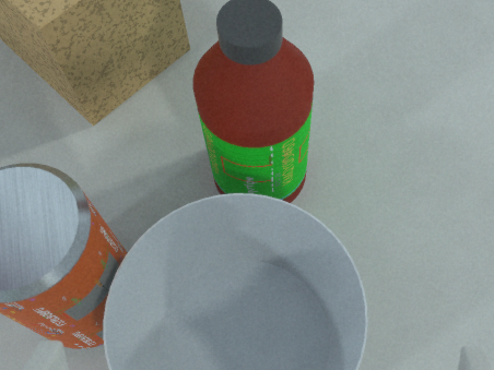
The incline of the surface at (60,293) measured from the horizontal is 90 deg.
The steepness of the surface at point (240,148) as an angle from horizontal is 90 deg.
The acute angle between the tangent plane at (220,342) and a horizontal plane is 0 deg.
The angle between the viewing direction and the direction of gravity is 25 deg.
